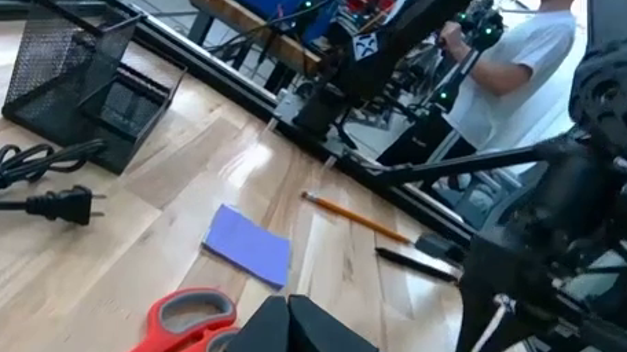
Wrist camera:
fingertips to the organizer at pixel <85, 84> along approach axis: 296 mm
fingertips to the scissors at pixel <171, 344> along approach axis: 120 mm
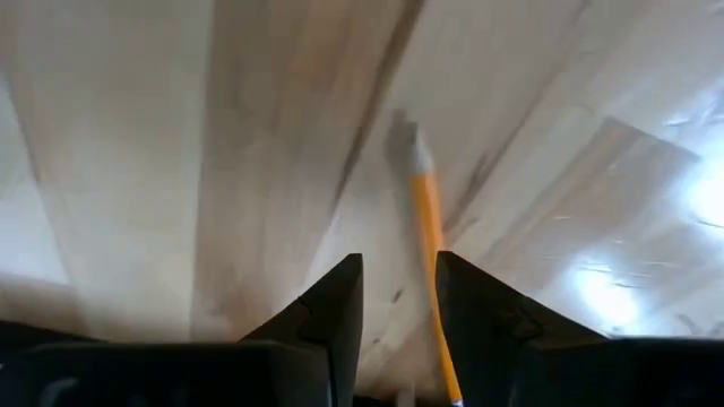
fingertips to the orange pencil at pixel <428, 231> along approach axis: 13 mm
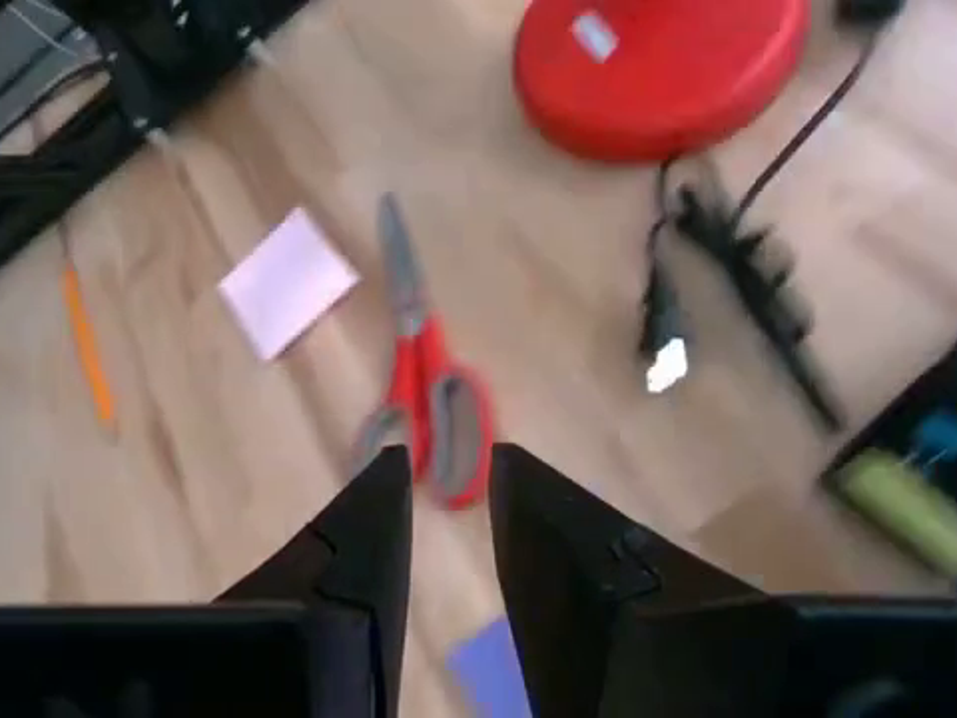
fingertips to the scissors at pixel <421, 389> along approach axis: 217 mm
